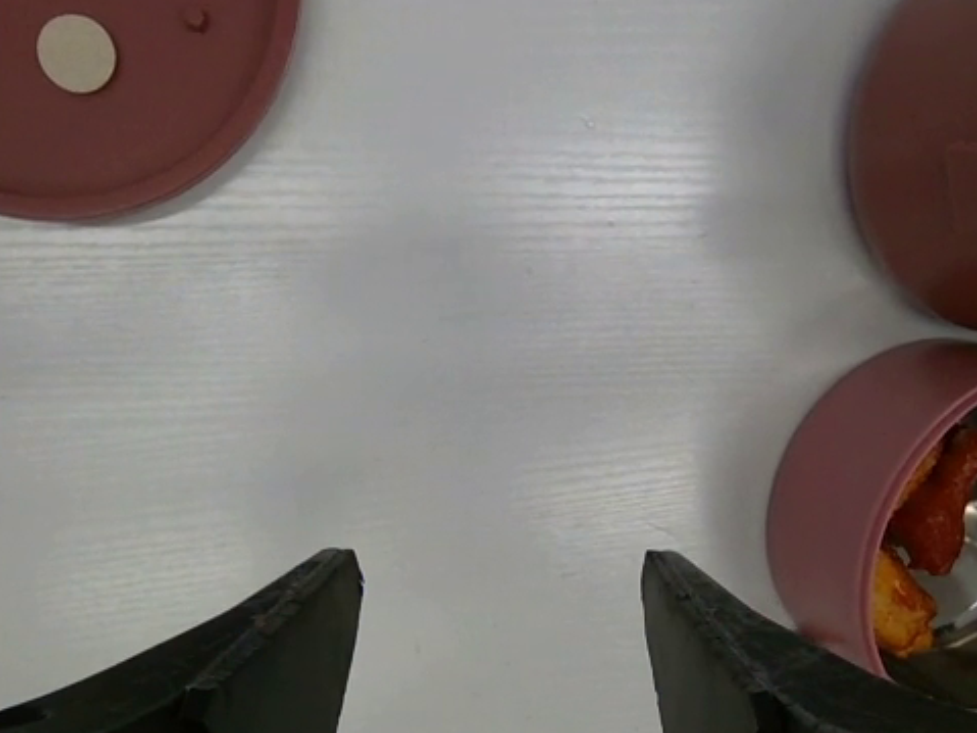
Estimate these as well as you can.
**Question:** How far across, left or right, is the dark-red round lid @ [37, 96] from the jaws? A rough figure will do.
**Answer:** Left: 5 inches.

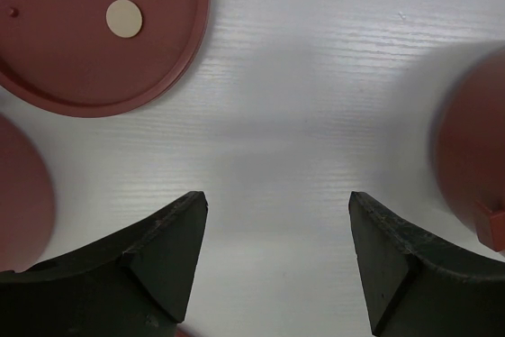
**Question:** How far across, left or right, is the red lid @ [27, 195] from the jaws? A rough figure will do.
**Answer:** Left: 6 inches.

